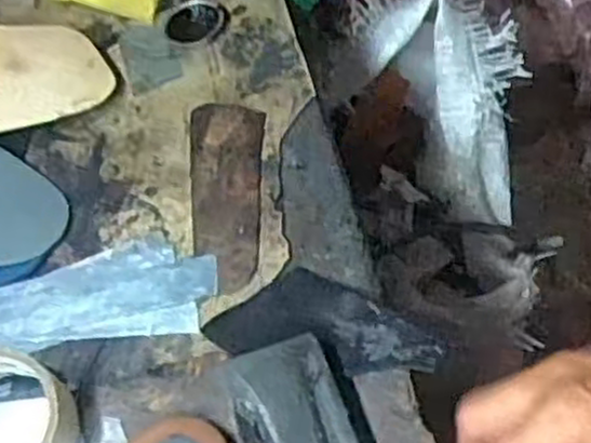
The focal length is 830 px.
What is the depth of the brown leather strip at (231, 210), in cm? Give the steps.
Edges: (226, 104), (226, 294)
Physical size ≈ 11.5 cm
Size in the image = 294 − 104 = 190 px
Depth = focal length × physical size / size in the image = 830 × 11.5 / 190 = 50.2 cm
